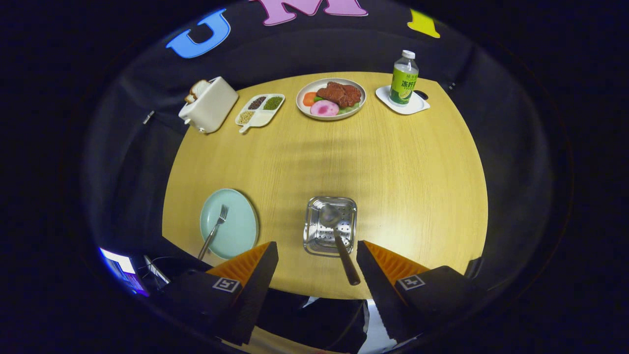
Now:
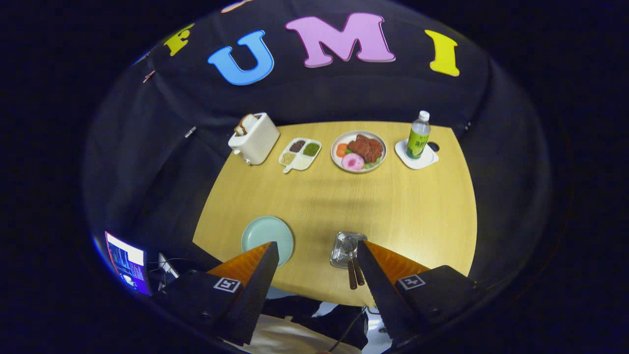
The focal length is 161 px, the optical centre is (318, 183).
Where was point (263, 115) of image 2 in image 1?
[217, 79]
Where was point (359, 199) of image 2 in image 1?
[338, 152]
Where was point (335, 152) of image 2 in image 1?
[302, 101]
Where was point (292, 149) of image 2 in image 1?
[250, 107]
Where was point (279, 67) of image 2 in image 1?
[236, 31]
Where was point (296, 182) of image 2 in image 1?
[256, 141]
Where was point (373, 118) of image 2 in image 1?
[345, 69]
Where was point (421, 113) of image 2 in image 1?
[405, 51]
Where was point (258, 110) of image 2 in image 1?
[213, 77]
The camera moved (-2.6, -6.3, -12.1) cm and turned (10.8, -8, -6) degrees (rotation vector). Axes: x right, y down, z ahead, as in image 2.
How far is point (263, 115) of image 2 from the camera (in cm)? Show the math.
In image 1: (217, 79)
Lens distortion: too large to triangulate
Estimated depth ≈ 64.5 cm
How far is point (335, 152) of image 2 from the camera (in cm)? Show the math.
In image 1: (302, 101)
Lens distortion: too large to triangulate
Estimated depth ≈ 59.2 cm
